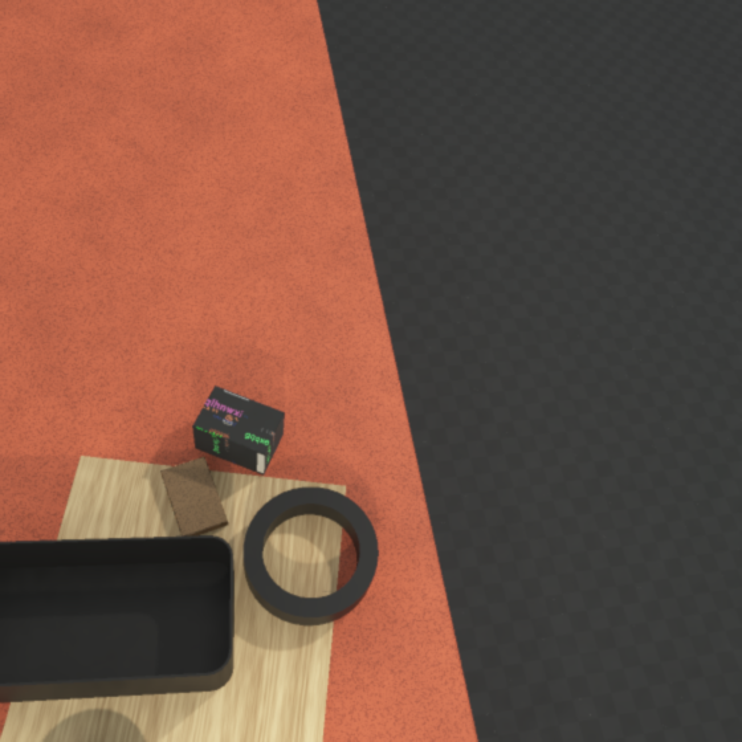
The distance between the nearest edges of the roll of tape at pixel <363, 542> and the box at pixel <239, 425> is 3.0 centimeters.
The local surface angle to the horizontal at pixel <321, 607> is 0°.
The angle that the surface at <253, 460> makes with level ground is 90°.
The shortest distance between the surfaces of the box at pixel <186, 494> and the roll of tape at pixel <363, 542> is 1.9 centimeters.
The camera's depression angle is 58°.
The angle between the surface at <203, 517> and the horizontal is 0°.
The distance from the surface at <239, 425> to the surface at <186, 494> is 7.0 centimeters.
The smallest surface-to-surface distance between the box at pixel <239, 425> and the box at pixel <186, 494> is 0.7 centimeters.
